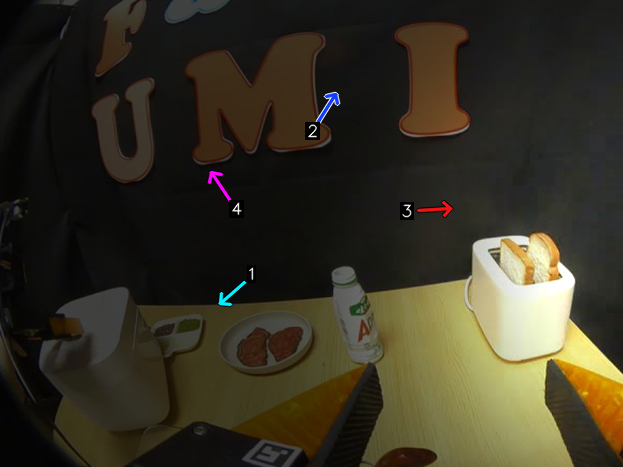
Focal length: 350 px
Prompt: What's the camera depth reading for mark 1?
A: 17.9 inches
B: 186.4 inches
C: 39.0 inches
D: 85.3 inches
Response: C: 39.0 inches

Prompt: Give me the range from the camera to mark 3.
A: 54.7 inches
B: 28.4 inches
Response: B: 28.4 inches

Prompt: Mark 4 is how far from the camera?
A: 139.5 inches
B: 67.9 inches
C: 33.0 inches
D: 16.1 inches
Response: C: 33.0 inches

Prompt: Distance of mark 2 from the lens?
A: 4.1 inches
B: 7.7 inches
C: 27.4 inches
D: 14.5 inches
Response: C: 27.4 inches

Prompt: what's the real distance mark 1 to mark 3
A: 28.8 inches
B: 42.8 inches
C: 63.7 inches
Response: A: 28.8 inches

